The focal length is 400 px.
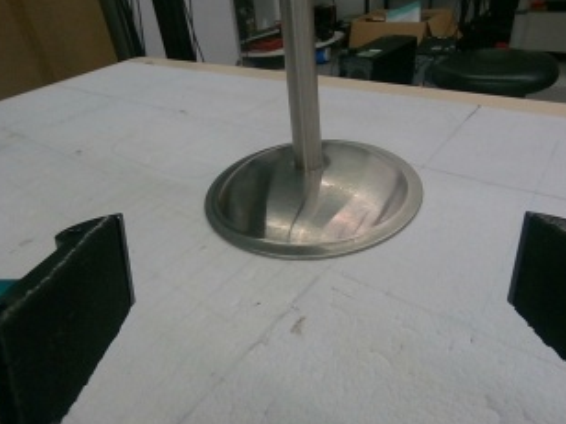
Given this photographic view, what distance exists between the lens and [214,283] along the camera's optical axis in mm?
208

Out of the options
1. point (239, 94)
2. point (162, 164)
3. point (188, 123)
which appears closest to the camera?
point (162, 164)

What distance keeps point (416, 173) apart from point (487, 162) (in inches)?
2.10

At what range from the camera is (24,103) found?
1.798 feet

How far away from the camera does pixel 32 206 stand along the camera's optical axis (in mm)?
301

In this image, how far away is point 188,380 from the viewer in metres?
0.16

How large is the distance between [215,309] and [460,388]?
0.358 ft

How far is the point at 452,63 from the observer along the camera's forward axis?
3.721 ft

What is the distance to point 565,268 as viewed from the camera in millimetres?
74

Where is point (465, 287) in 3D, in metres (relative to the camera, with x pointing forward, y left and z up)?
(0.183, -0.084, -0.034)

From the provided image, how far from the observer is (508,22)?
2393 millimetres

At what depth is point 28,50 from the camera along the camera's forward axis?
166.0 cm

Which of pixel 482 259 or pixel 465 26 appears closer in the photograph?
pixel 482 259

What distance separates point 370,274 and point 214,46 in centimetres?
250.5

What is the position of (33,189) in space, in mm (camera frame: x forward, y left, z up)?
(325, 206, 18)

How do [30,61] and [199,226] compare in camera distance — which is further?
[30,61]

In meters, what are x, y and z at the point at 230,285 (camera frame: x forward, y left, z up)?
(0.205, 0.027, -0.038)

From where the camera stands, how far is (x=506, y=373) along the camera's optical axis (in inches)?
5.79

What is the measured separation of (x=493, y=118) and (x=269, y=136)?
0.18 metres

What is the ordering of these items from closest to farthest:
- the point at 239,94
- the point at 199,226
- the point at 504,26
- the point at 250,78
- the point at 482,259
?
the point at 482,259 → the point at 199,226 → the point at 239,94 → the point at 250,78 → the point at 504,26

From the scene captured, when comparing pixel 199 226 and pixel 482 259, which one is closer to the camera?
pixel 482 259

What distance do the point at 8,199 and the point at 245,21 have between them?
293.7cm
